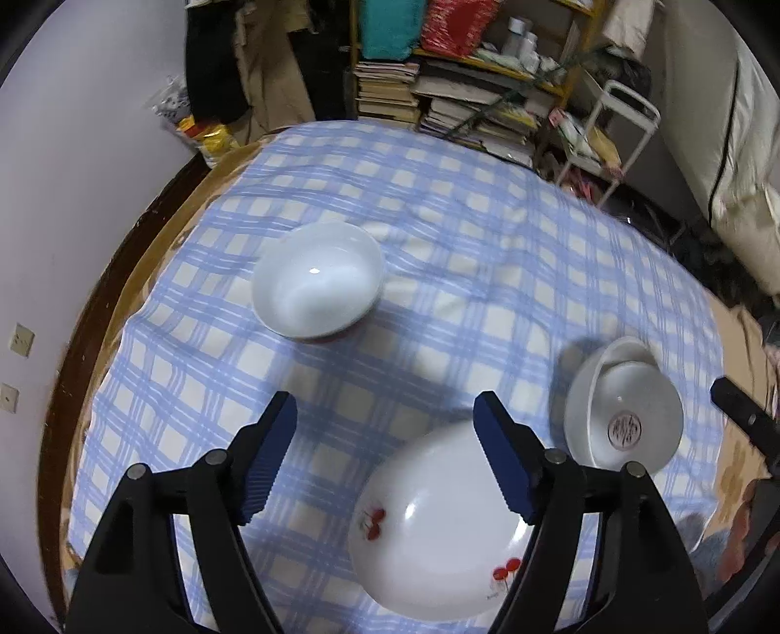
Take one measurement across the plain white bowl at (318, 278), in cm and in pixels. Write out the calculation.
True size ≈ 10.3 cm
Edge pixels: (317, 223), (317, 337)
Apparent size = 337 - 223 = 114 px
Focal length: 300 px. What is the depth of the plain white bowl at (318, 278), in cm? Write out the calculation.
Distance from the camera = focal length · true size / apparent size = 300 · 10.3 / 114 = 27.1 cm
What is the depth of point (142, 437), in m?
0.215
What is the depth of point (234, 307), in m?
0.273
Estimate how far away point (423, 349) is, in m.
0.269
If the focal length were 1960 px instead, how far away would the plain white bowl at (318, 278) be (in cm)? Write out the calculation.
Distance from the camera = focal length · true size / apparent size = 1960 · 10.3 / 114 = 177.1 cm
